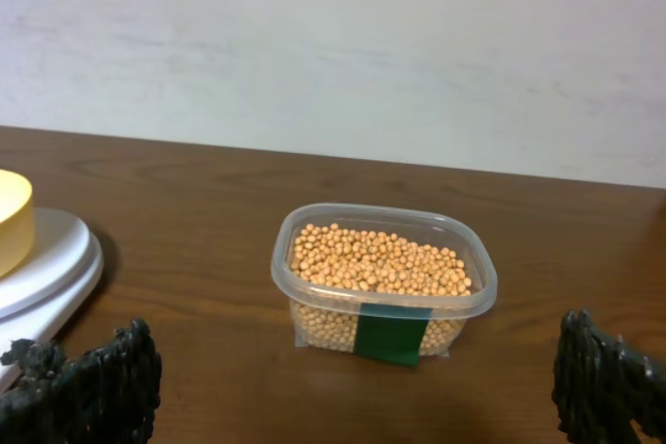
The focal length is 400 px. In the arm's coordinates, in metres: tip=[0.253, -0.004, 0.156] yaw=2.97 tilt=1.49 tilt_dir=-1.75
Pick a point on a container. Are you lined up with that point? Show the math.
Container: pixel (332, 310)
Going straight down, the gripper lands: below the picture
Offset right in the picture: about -0.004 m
Offset up in the picture: about 0.132 m
Picture right, in the arm's axes = (cos(yaw), sin(yaw)) = (cos(2.97), sin(2.97)) = (-0.985, 0.171)
Picture up, in the arm's axes = (-sin(yaw), cos(yaw)) = (-0.171, -0.985)
Move = offset right * picture right + offset up * picture up = -0.004 * (-0.985, 0.171) + 0.132 * (-0.171, -0.985) = (-0.019, -0.131) m
New position = tip + move = (0.253, -0.004) + (-0.019, -0.131) = (0.234, -0.135) m
Distance to move = sqrt((-0.019)^2 + (-0.131)^2) = 0.132 m
Lined up (within 0.02 m)? 0.132 >= 0.02, so no
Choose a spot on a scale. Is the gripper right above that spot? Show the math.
Scale: pixel (25, 304)
Going straight down, the gripper lands: below the picture
Offset right in the picture: about -0.211 m
Offset up in the picture: about 0.139 m
Picture right, in the arm's axes = (cos(yaw), sin(yaw)) = (cos(2.97), sin(2.97)) = (-0.985, 0.171)
Picture up, in the arm's axes = (-sin(yaw), cos(yaw)) = (-0.171, -0.985)
Move = offset right * picture right + offset up * picture up = -0.211 * (-0.985, 0.171) + 0.139 * (-0.171, -0.985) = (0.184, -0.173) m
New position = tip + move = (0.253, -0.004) + (0.184, -0.173) = (0.437, -0.177) m
Distance to move = sqrt(0.184^2 + (-0.173)^2) = 0.253 m
Lined up (within 0.02 m)? 0.253 >= 0.02, so no
